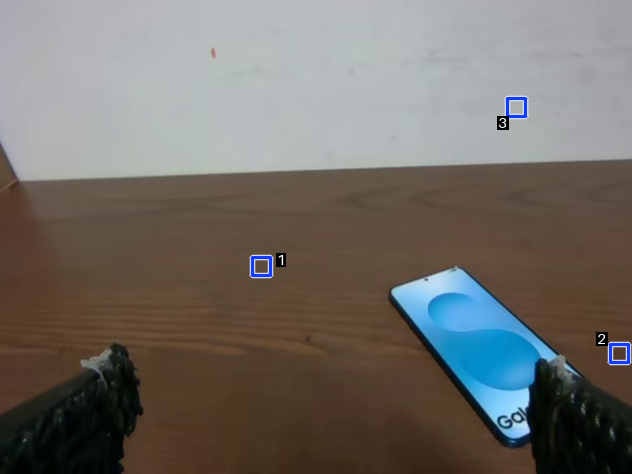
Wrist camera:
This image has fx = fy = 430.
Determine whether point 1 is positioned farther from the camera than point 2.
yes

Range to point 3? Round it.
The picture puts point 3 at a depth of 55 centimeters.

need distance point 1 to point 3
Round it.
Taking depth into account, point 1 and point 3 are 39 centimeters apart.

